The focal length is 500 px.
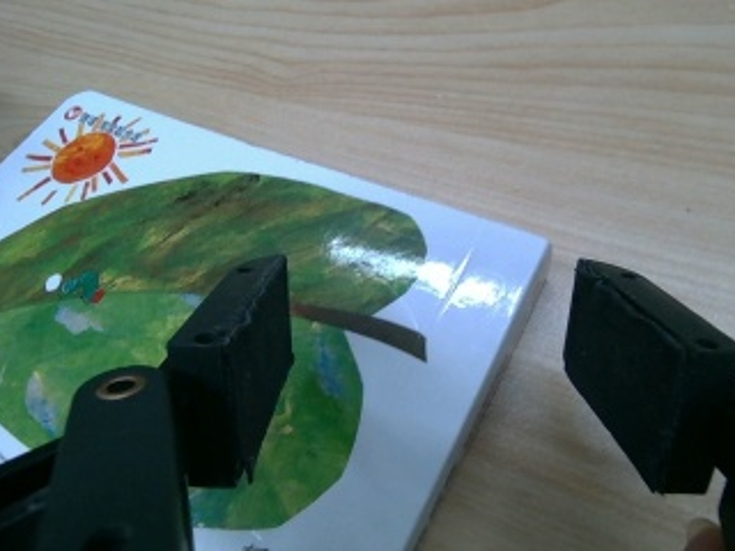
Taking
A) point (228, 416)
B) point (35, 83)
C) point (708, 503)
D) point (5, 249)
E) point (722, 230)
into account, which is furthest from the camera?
point (35, 83)

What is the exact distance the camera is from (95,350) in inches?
4.73

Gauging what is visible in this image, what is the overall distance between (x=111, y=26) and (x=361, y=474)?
233 millimetres

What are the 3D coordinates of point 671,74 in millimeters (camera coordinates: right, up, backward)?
(95, 63, -151)

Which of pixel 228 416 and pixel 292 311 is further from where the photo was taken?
pixel 292 311

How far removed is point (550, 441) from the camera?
0.358ft

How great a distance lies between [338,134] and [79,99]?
0.319ft

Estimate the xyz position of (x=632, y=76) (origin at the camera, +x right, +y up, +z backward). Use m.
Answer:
(0.084, 0.063, -0.154)

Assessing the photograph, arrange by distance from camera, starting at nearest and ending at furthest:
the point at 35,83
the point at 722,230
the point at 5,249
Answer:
1. the point at 722,230
2. the point at 5,249
3. the point at 35,83

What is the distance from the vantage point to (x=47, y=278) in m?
0.146

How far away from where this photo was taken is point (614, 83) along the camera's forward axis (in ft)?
0.507

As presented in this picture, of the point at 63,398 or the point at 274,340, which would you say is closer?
the point at 274,340

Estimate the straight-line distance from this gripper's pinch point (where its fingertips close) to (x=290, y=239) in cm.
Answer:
3.6

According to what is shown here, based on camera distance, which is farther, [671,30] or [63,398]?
[671,30]

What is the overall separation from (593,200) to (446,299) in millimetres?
61

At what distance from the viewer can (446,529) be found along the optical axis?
105mm

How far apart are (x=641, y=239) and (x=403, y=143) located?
76 mm

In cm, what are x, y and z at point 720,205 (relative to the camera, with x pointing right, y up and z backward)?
(9.3, 1.9, -12.7)

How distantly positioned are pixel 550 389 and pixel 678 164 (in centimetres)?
7.6

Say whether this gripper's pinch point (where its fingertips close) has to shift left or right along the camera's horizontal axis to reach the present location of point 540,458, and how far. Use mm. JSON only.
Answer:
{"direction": "right", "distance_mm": 25}

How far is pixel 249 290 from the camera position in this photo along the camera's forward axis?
0.271ft

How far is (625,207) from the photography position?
0.133 m

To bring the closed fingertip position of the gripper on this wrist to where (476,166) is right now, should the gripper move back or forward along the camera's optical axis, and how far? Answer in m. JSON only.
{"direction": "forward", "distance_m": 0.038}

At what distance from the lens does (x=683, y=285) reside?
119mm

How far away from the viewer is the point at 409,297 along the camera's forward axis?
10.0 centimetres

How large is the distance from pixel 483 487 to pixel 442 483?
1.1 centimetres

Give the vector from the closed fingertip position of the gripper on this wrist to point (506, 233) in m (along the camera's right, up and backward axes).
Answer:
(0.021, 0.017, -0.009)
